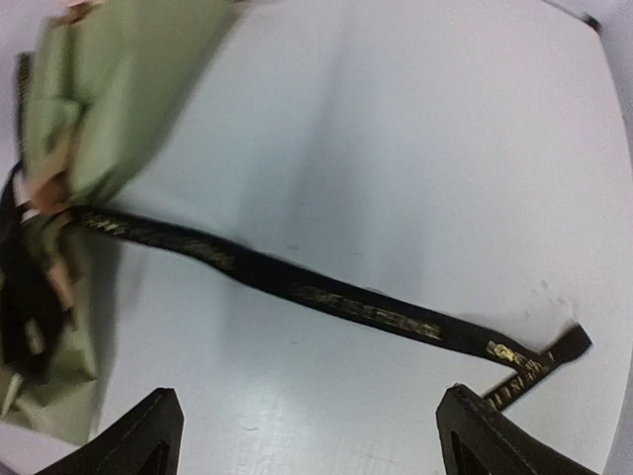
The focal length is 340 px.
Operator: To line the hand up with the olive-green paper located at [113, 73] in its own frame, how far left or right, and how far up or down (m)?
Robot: left 0.135 m, up 0.104 m
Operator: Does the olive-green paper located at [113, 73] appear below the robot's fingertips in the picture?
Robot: no
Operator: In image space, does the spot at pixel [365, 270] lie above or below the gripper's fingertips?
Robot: above
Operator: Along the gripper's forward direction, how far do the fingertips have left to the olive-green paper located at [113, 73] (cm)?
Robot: 15.5 cm
